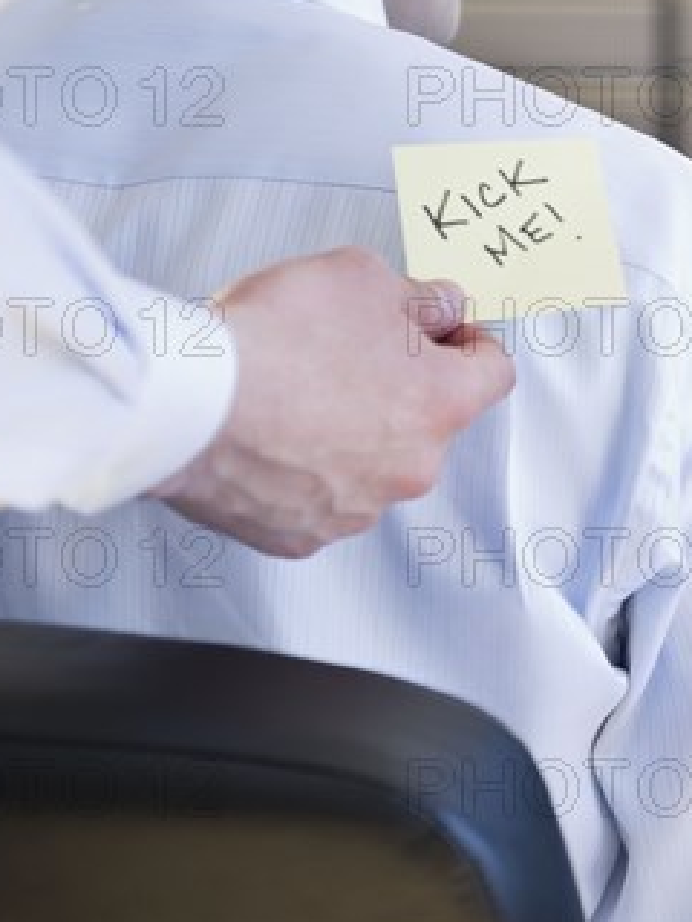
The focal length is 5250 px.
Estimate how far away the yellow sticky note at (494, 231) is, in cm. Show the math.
Edge pixels: (399, 229), (613, 229)
Real span ~ 8.6 cm
Span in the image = 613 - 399 = 214 px
Distance from the camera = focal length * real span / span in the image = 5250 * 8.6 / 214 = 211.0 cm
